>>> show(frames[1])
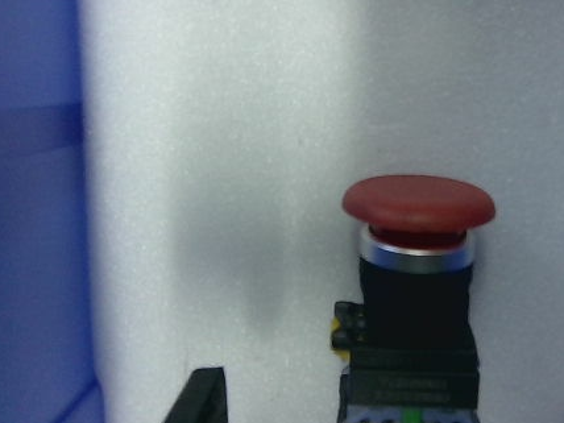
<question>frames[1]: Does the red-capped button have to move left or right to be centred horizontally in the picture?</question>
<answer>left</answer>
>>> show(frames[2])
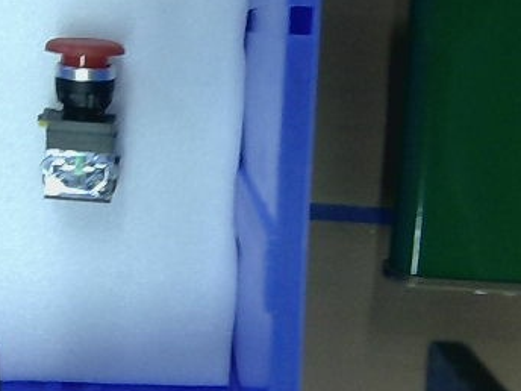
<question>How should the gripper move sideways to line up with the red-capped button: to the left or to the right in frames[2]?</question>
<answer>left</answer>
